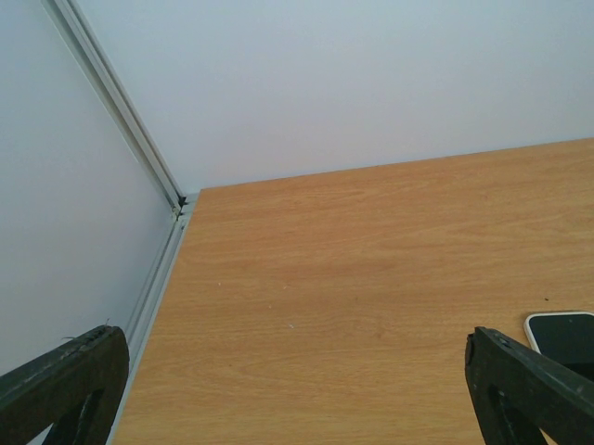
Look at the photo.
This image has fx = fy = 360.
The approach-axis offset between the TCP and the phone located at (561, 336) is 0.219 meters.
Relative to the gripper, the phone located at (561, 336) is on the right.
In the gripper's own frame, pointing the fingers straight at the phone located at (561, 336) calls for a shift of 0.277 meters to the right and 0.202 meters down.
